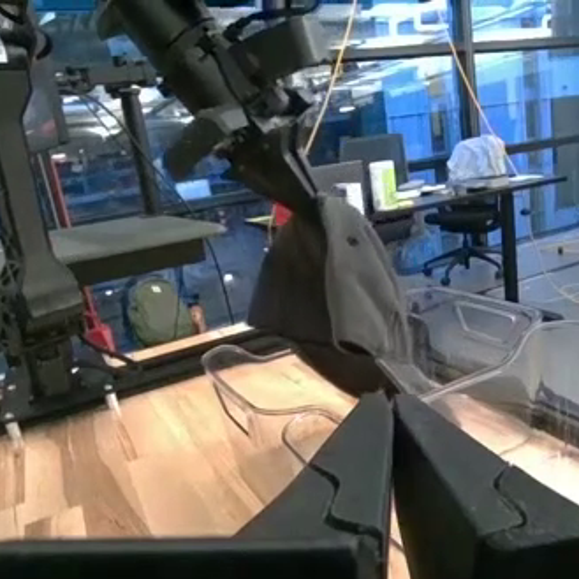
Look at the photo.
From the jaws, how far left or right is the cloth at (326, 301)? Give it in millimeters.
Left by 22 mm.
If the gripper moves 600 mm in the direction it points, is it still short of the cloth at (326, 301), or not?
No.
